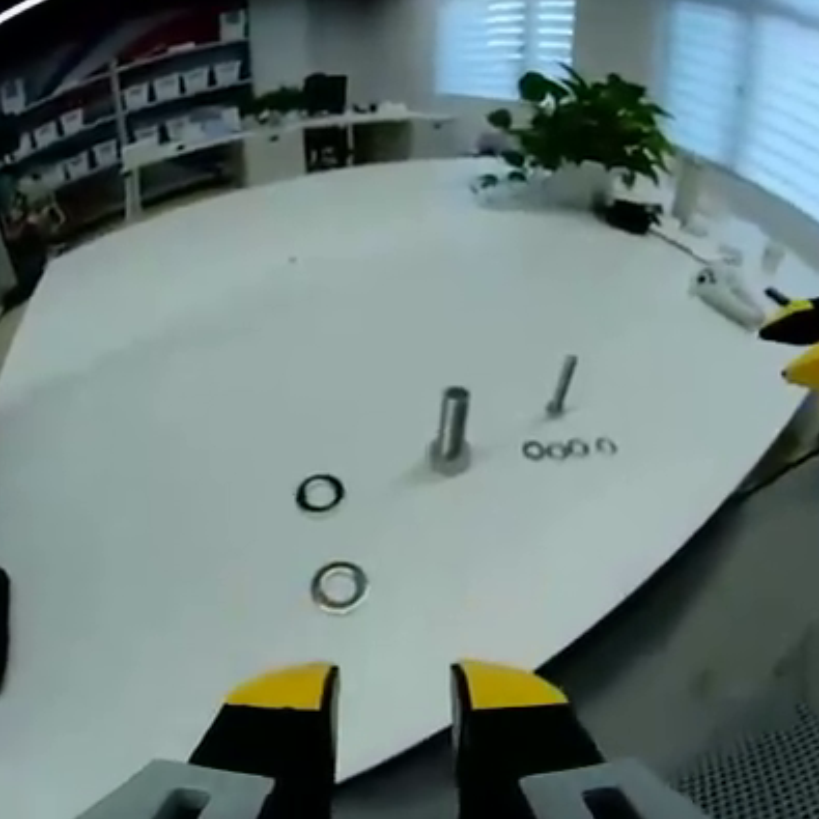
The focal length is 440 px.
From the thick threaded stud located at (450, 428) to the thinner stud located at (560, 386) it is 5 in.
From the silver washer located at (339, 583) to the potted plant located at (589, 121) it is 37 in.
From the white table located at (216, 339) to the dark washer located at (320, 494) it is 10 in.
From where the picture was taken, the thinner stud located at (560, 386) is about 14 in away.
